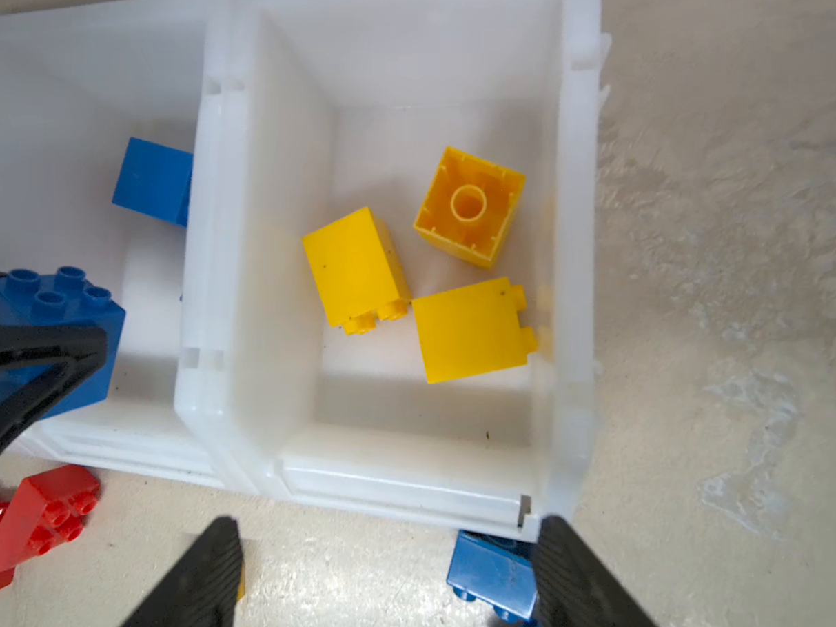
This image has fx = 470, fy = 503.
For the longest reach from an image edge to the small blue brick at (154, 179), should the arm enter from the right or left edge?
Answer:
right
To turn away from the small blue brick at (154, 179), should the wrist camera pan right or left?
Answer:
right
